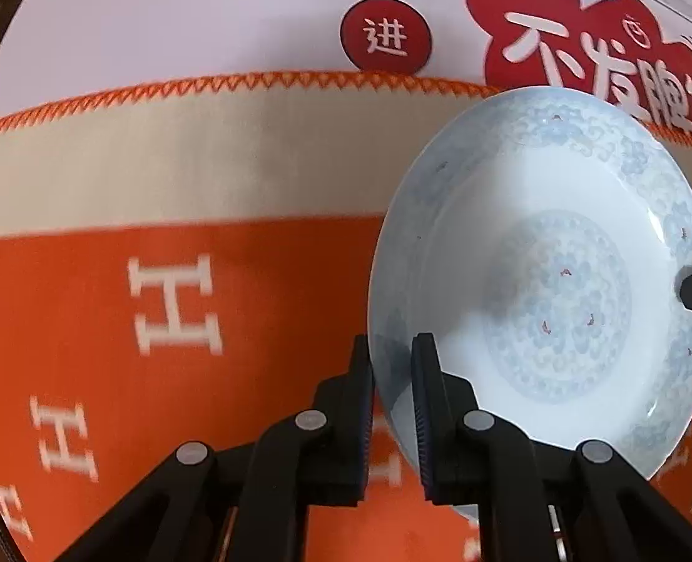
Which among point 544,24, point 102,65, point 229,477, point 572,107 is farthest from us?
point 544,24

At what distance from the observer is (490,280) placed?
0.432ft

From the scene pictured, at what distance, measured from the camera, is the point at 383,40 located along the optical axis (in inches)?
7.30

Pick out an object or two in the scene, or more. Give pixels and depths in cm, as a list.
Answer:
- bench (170, 175): 17.2 cm

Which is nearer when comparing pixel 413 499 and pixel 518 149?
pixel 518 149

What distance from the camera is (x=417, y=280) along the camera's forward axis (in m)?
0.123

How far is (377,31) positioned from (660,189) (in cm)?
17.2

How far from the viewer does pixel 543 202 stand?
13.1 cm

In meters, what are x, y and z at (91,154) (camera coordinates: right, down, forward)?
(-0.140, -0.063, 0.166)

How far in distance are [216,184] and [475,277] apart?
0.410ft

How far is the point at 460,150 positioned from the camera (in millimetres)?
118

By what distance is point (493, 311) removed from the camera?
133 millimetres

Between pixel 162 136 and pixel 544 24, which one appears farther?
pixel 544 24

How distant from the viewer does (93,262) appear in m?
0.166

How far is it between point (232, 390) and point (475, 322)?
114 millimetres

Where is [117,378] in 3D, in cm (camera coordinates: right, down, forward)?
(-11.6, 5.1, 16.6)

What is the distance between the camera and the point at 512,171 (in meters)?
0.128

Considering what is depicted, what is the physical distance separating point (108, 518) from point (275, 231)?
143 millimetres
